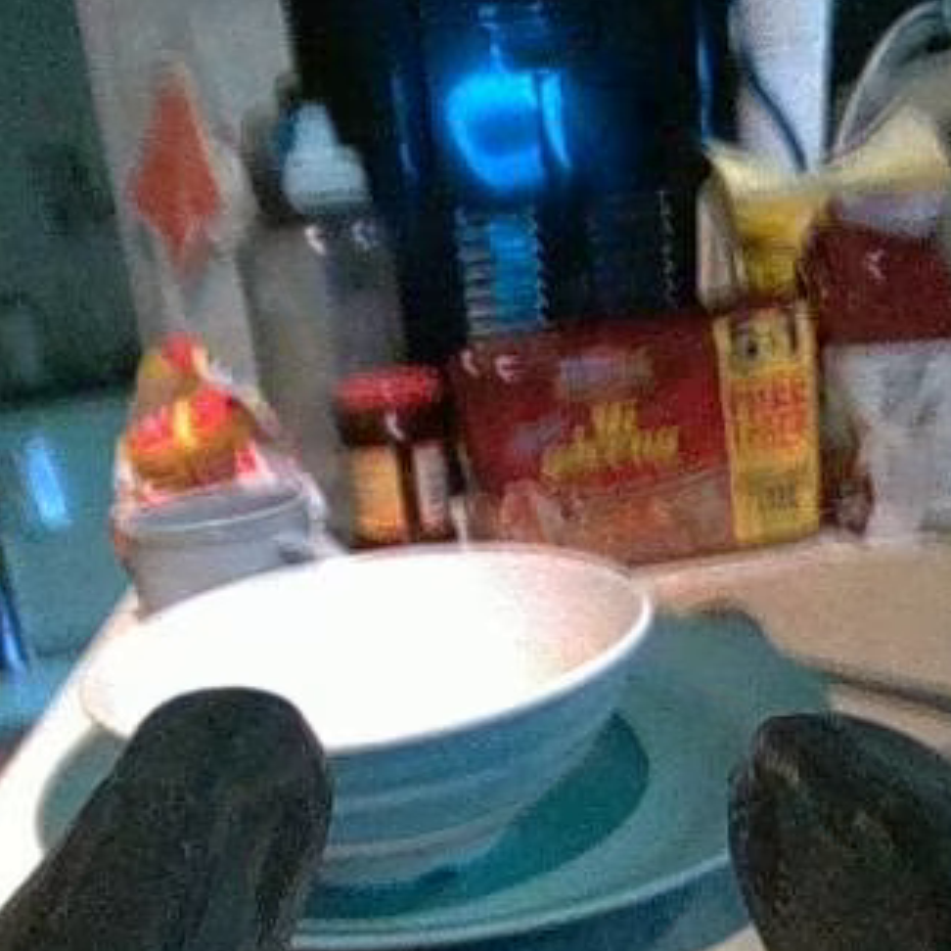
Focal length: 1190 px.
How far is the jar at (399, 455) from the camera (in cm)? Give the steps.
True span ≈ 5.4 cm
Edges: (346, 458), (448, 453)
Apparent span = √((448 − 346)² + (458 − 453)²) = 102 px
Depth = focal length × true span / apparent span = 1190 × 5.4 / 102 = 63.0 cm
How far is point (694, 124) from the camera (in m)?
0.715
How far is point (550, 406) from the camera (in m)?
0.570
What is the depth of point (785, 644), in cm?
46.8
